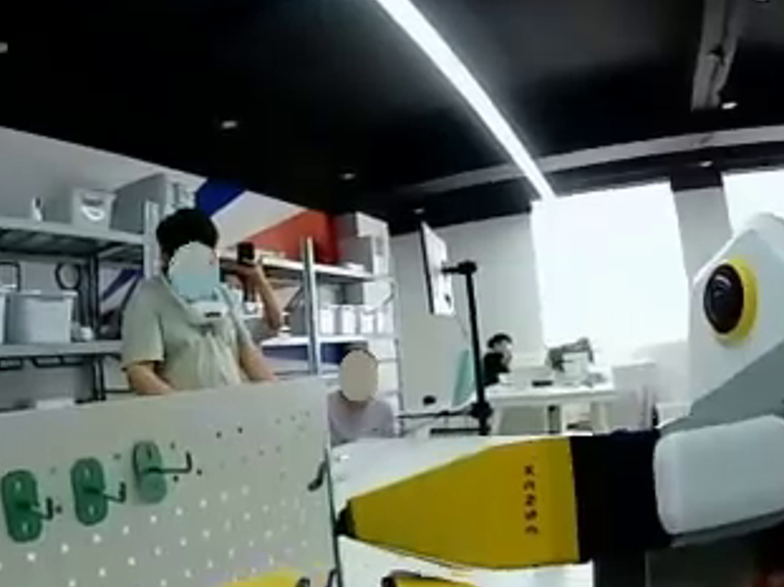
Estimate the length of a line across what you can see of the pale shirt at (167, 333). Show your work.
Real size: about 41.3 cm
Opposite edges: (124, 317), (238, 359)
Size in the image = sqrt((238 - 124)^2 + (359 - 317)^2) = 121 px
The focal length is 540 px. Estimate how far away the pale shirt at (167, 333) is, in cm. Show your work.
Distance from the camera = focal length * real size / size in the image = 540 * 41.3 / 121 = 184.3 cm
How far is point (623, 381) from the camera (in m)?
3.136
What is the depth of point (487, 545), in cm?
9.4
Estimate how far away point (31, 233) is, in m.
2.267
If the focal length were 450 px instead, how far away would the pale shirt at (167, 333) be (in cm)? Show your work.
Distance from the camera = focal length * real size / size in the image = 450 * 41.3 / 121 = 153.6 cm
